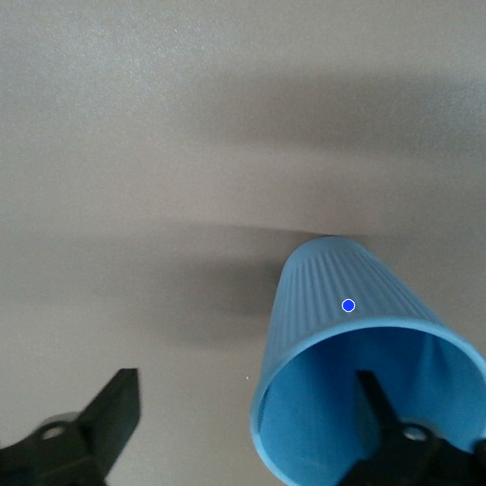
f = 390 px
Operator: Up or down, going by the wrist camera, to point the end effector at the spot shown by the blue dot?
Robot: Up
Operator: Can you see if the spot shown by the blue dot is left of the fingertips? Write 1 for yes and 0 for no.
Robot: 0
